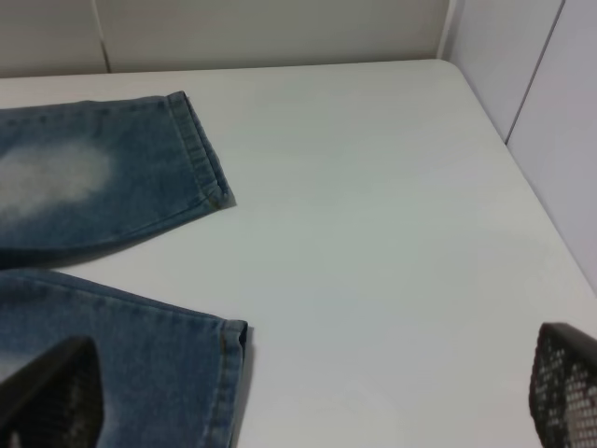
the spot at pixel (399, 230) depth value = 19.8 in
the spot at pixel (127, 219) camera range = 19.2 in
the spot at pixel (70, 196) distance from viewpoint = 19.8 in
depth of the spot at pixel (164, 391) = 15.3 in
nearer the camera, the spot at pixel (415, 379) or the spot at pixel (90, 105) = the spot at pixel (415, 379)
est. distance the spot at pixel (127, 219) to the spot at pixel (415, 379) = 10.6 in
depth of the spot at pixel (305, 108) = 24.3 in
